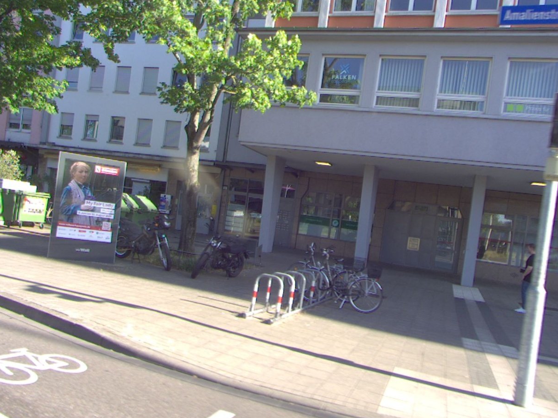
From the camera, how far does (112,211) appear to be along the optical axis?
35.2 ft

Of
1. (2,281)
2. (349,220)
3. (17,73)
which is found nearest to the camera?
(2,281)

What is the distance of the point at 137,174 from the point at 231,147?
6.27 m

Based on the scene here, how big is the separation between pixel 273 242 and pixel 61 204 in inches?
426

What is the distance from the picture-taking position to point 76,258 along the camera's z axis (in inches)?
412

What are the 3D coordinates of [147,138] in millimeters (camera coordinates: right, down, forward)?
(-7725, -3987, 27375)

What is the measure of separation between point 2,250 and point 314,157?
36.2ft

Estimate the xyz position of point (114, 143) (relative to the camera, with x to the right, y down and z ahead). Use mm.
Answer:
(-9828, -3745, 27930)

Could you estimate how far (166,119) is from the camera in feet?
88.1

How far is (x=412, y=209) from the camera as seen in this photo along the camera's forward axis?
21507mm

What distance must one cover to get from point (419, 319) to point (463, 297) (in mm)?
5434

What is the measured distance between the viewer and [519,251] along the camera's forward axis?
20757 mm

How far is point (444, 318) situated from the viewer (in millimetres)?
9893

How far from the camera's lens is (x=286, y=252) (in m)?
21.3

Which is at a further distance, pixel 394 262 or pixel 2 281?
pixel 394 262

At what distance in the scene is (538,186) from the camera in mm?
17057

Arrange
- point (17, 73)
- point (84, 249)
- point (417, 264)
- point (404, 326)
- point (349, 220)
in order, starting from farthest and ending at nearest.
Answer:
point (349, 220)
point (417, 264)
point (17, 73)
point (84, 249)
point (404, 326)

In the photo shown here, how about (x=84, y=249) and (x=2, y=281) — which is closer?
(x=2, y=281)

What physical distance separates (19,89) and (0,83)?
0.87m

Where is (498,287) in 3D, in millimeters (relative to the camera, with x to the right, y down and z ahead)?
(8688, 2985, 17589)

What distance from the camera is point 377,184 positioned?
1858 cm

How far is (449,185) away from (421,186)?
123 cm

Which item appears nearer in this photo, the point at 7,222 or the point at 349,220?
the point at 7,222
